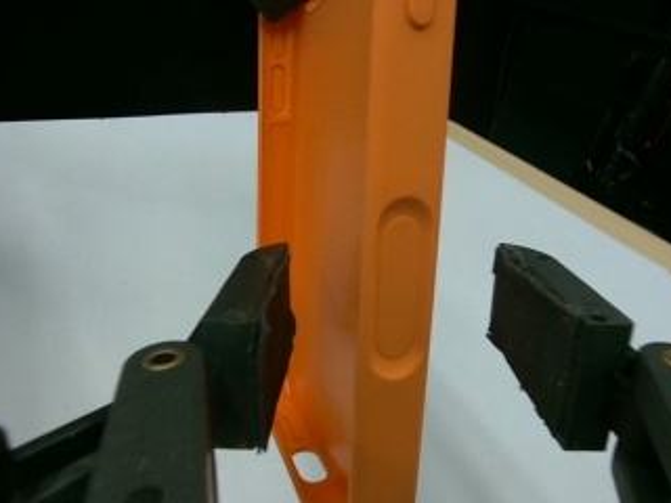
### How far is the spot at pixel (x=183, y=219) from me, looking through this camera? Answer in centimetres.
34.0

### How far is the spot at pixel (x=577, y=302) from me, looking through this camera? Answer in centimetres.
7.3

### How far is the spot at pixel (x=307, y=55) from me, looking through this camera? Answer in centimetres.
11.4

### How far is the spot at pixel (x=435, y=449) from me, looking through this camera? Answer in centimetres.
21.0

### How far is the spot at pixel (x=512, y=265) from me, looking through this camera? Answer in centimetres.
8.8

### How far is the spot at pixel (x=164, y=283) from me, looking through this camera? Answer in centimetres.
28.2

